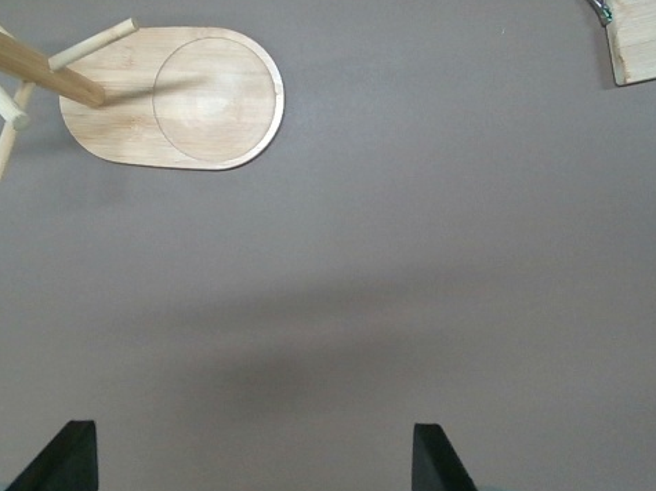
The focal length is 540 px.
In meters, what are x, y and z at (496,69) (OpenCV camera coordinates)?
(0.164, -0.173, 0.530)

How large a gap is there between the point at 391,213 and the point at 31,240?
0.363 meters

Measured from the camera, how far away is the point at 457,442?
570 millimetres

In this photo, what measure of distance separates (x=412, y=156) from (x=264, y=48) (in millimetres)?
179

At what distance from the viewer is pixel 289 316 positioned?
0.543 metres

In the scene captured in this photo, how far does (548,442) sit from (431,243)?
244mm

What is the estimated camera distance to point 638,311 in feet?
1.862

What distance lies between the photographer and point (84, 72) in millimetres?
491

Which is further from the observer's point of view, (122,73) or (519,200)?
(519,200)

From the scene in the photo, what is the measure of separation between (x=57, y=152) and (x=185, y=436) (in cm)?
31.7

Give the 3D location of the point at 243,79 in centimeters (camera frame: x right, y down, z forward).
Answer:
(-8.1, -16.0, 50.5)

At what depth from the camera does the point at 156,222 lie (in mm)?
524

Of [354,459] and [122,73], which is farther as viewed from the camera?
[354,459]

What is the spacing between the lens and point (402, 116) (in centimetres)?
52.9

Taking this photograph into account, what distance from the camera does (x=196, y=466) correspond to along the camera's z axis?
1.817 ft

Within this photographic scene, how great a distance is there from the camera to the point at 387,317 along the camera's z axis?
0.550 metres

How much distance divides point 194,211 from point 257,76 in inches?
5.74

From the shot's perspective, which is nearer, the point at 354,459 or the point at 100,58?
the point at 100,58

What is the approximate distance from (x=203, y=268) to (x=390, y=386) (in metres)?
0.226

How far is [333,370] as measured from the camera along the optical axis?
1.812 ft

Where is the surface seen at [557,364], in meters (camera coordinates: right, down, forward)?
(0.234, 0.122, 0.568)
